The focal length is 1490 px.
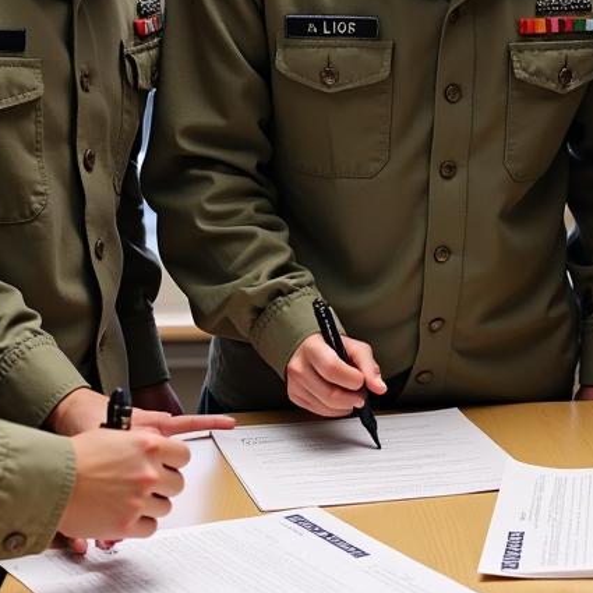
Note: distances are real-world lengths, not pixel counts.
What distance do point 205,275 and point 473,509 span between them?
0.48 m

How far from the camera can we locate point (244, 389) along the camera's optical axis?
1.97 metres

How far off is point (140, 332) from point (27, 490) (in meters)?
0.85

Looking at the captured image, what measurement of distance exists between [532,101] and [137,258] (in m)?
0.57

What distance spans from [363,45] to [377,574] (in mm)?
711

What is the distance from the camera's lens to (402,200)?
1832 millimetres

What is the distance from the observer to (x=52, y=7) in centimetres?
173

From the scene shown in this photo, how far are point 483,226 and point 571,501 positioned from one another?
17.2 inches

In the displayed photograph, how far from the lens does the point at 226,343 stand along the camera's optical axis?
6.55 feet

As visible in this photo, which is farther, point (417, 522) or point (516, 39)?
point (516, 39)

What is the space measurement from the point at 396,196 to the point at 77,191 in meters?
0.39

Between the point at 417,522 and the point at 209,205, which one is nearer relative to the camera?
the point at 417,522

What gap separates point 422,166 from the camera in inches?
72.0

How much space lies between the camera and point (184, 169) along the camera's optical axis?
72.7 inches

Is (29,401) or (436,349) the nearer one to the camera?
(29,401)

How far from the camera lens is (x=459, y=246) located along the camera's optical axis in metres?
1.84

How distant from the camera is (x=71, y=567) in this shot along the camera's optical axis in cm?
141

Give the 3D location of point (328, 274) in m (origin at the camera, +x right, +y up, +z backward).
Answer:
(0.04, 0.03, -1.88)

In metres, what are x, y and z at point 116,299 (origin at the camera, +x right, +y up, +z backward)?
(-0.23, 0.00, -1.92)

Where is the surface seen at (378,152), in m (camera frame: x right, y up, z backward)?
(0.10, 0.18, -1.82)

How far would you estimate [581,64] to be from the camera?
1828 millimetres
